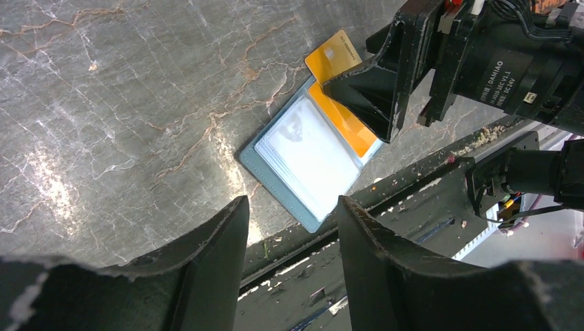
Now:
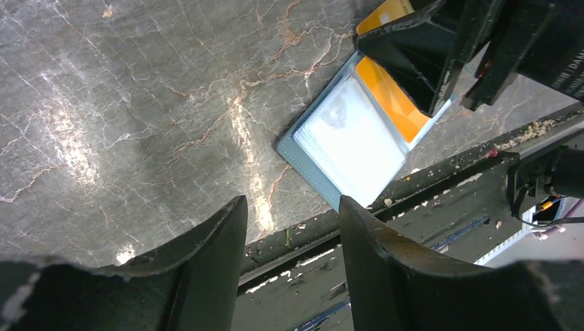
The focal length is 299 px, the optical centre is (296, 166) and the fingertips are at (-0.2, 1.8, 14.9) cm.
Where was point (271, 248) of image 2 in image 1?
[251, 261]
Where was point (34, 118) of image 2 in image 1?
[31, 157]
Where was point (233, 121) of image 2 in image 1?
[206, 148]
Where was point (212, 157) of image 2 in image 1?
[189, 181]
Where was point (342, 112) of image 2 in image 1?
[298, 127]
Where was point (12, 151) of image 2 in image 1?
[12, 187]
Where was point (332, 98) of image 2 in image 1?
[288, 114]
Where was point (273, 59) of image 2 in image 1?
[237, 93]
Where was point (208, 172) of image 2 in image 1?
[186, 194]
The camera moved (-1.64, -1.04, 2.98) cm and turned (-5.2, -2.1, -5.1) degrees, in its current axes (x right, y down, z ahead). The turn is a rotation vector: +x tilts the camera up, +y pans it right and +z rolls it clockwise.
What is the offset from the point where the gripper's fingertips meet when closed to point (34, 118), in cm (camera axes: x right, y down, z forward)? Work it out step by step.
Same point in image 1: (31, 157)
Lens distortion: small
Without the rotation = (31, 157) rotated by (5.2, 2.1, 5.1) degrees = (50, 108)
Parallax in x = 50 - 34 = 16 px
Pixels from centre = 50 - 296 = -246 px
Depth = (focal length · move right - pixels from centre · move ahead) / parallax = (299 · (-1.64) - (-246) · 2.98) / 16 = (-490.36 - (-733.08)) / 16 = 242.72 / 16 = 15.2 cm
Right of the camera ≈ -13.5 cm
Down from the camera ≈ -2.5 cm
Offset = (right, down, depth) - fingertips = (-13.5, -2.5, 15.2) - (-0.2, 1.8, 14.9) = (-13.3, -4.3, 0.3) cm
If I closed now, would that point be between the fingertips? no
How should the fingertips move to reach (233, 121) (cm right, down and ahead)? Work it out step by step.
Same point in image 1: (206, 148)
Lens distortion: small
Without the rotation = (206, 148) rotated by (5.2, 2.1, 5.1) degrees = (220, 113)
Parallax in x = 220 - 233 = -13 px
Pixels from centre = 220 - 296 = -76 px
Depth = (focal length · move right - pixels from centre · move ahead) / parallax = (299 · (-1.64) - (-76) · 2.98) / (-13) = (-490.36 - (-226.48)) / (-13) = -263.88 / (-13) = 20.3 cm
Right of the camera = (x - centre x) · depth / focal length = (233 - 296) · 20.3 / 299 = -4.3 cm
Down from the camera = (y - centre y) · depth / focal length = (121 - 166) · 20.3 / 299 = -3.1 cm
Offset = (right, down, depth) - fingertips = (-4.3, -3.1, 20.3) - (-0.2, 1.8, 14.9) = (-4.1, -4.9, 5.4) cm
If I closed now, would that point be between the fingertips? no
